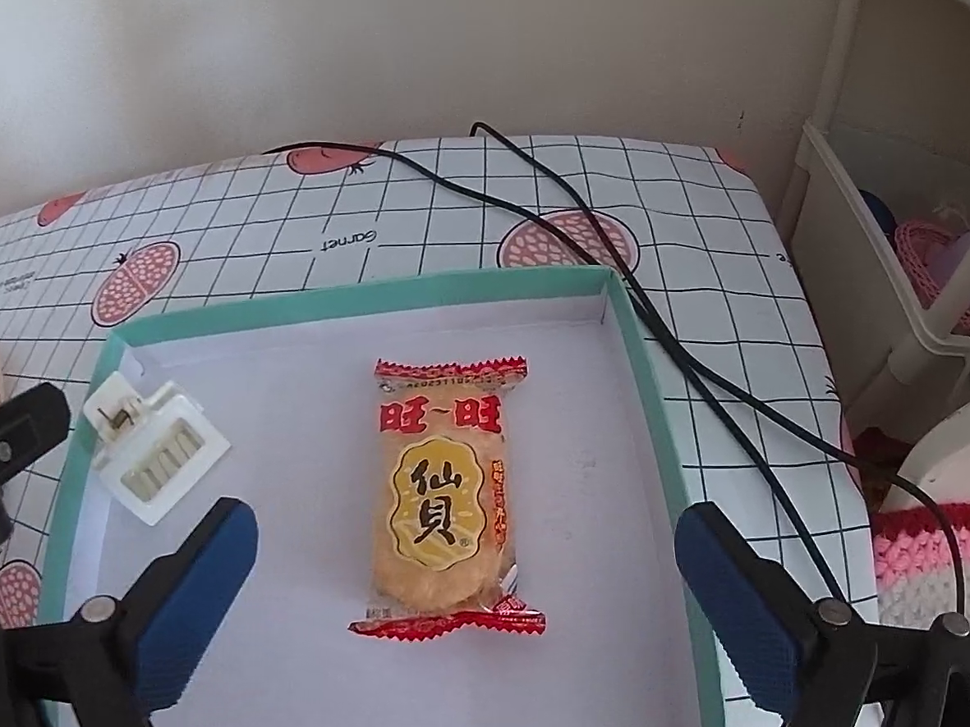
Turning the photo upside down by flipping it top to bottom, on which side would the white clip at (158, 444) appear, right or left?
left

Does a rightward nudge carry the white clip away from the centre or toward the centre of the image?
toward the centre

